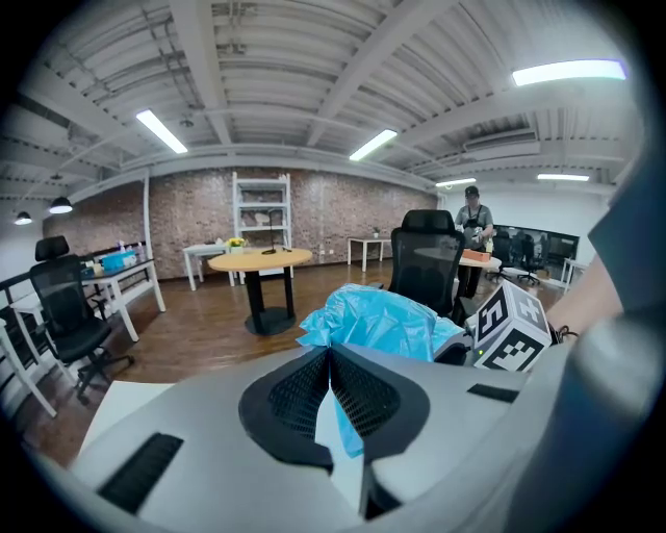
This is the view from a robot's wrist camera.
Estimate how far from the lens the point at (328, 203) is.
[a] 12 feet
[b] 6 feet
a

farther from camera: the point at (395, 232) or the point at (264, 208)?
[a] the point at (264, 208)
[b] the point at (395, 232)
a

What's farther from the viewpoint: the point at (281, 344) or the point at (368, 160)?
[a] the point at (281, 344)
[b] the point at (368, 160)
b

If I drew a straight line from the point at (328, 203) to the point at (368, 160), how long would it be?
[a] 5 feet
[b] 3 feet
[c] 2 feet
a

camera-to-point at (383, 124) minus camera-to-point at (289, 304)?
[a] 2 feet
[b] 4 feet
a

